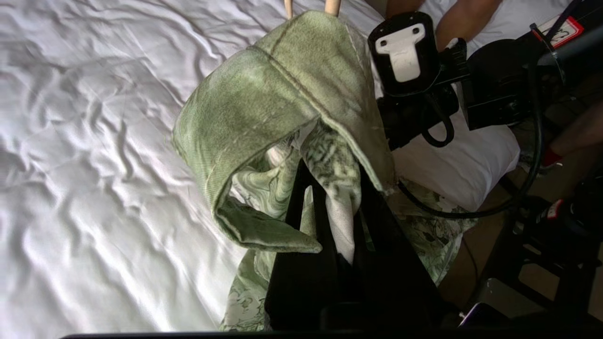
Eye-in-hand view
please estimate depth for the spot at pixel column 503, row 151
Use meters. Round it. 0.70 m.
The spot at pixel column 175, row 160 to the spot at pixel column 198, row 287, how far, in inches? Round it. 8 in.
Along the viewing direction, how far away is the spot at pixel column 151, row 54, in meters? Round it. 0.57 m.
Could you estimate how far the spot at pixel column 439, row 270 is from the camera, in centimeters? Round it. 55 cm.
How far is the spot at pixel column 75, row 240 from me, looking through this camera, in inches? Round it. 16 in.
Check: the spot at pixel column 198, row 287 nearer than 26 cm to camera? Nope.
